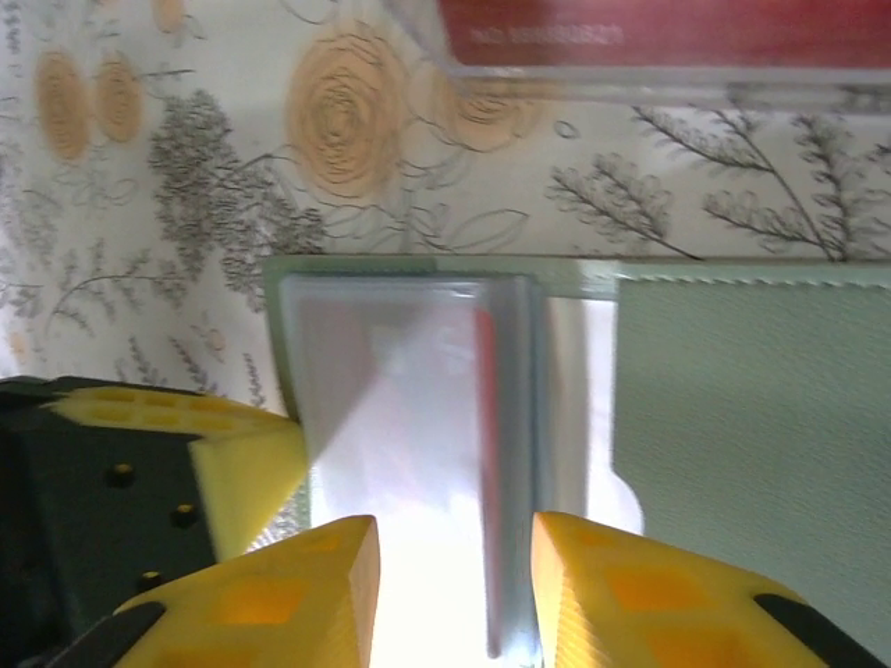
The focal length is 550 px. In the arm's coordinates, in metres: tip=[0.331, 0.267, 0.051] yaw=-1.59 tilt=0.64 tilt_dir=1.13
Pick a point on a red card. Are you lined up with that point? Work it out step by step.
Red card: pixel (485, 404)
Where the gripper would land if lowered straight down: (529, 476)
Error right in the picture ≈ -0.008 m
Error up in the picture ≈ 0.016 m
Picture right, in the arm's axes = (cos(yaw), sin(yaw)) = (cos(-1.59), sin(-1.59)) = (-0.019, -1.000)
Picture up, in the arm's axes = (-sin(yaw), cos(yaw)) = (1.000, -0.019)
Move = error right · picture right + error up · picture up = -0.008 · (-0.019, -1.000) + 0.016 · (1.000, -0.019) = (0.016, 0.008) m
Target = tip + move = (0.331, 0.267) + (0.016, 0.008) = (0.347, 0.275) m
Distance to move = √(0.016² + 0.008²) = 0.018 m
Lined up (within 0.02 m)? 0.018 < 0.02, so yes
